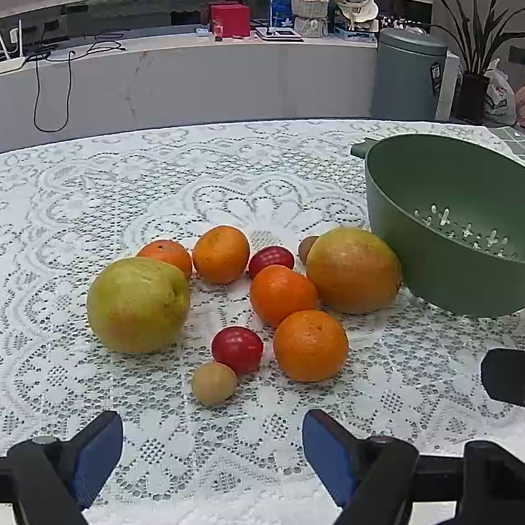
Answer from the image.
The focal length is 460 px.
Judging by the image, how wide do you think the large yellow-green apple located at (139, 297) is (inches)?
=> In reality, the large yellow-green apple located at (139, 297) is 2.6 inches wide.
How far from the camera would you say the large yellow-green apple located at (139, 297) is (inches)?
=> The large yellow-green apple located at (139, 297) is at a depth of 10.8 inches.
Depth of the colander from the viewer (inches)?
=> Along the camera's viewing axis, the colander is 15.8 inches out.
